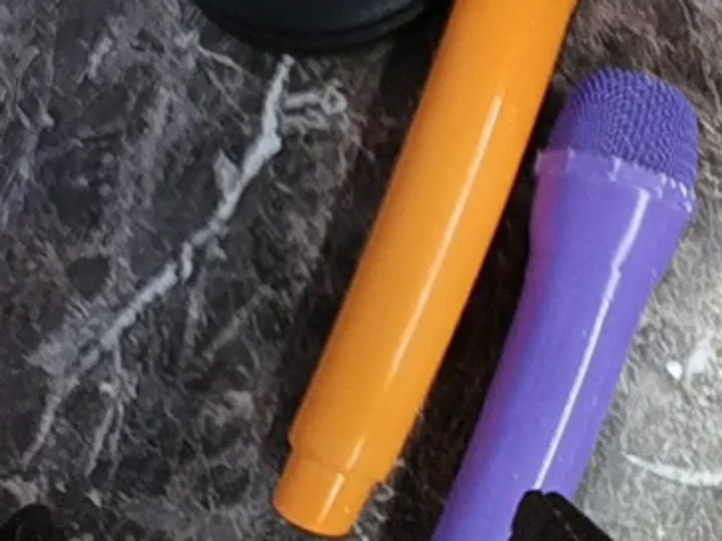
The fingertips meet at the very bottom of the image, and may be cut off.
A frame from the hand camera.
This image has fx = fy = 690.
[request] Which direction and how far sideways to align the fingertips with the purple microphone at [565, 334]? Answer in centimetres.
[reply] 7.2 right
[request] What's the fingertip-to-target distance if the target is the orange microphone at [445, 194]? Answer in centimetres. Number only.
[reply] 11.2
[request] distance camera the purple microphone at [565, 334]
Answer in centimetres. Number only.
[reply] 16.5
